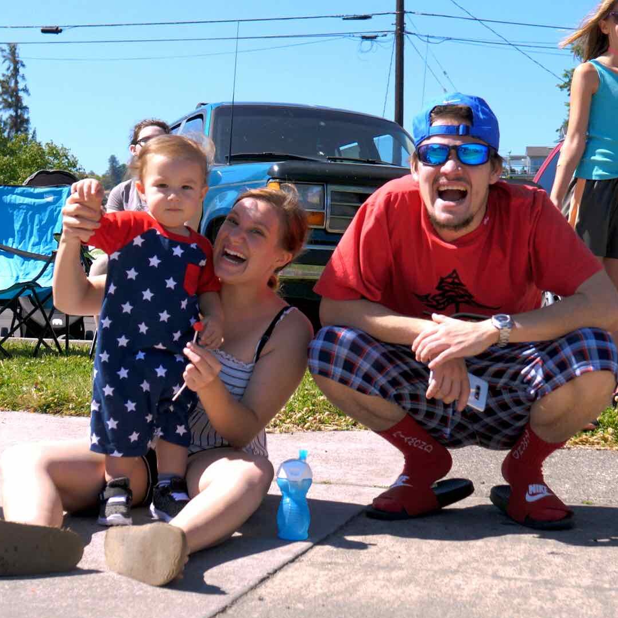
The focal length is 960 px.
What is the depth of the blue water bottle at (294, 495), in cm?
279.5
